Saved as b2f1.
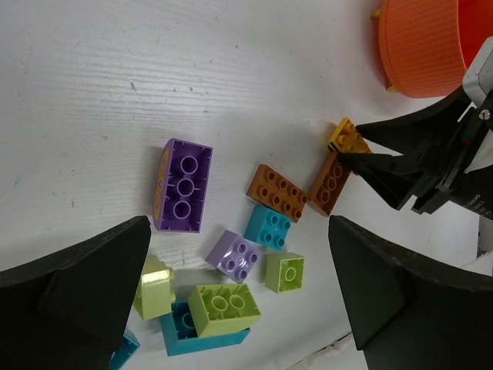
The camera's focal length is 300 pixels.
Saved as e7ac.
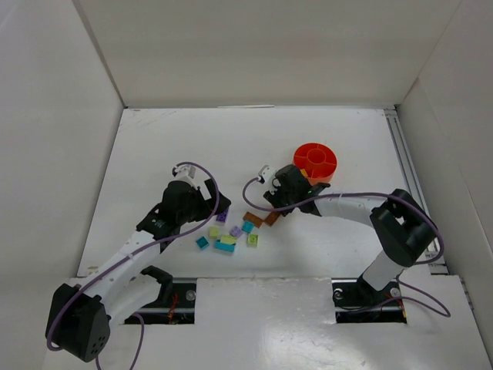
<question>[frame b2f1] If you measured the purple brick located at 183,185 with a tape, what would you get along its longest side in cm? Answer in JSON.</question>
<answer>{"estimate_cm": 6.4}</answer>
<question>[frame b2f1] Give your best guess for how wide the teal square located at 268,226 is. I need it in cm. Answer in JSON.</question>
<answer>{"estimate_cm": 3.7}</answer>
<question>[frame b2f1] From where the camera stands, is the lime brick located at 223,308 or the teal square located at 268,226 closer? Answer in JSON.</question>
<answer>{"estimate": "lime brick"}</answer>
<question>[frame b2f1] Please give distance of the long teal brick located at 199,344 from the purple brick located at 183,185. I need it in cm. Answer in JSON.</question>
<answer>{"estimate_cm": 11.7}</answer>
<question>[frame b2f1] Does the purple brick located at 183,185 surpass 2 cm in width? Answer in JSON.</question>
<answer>{"estimate": true}</answer>
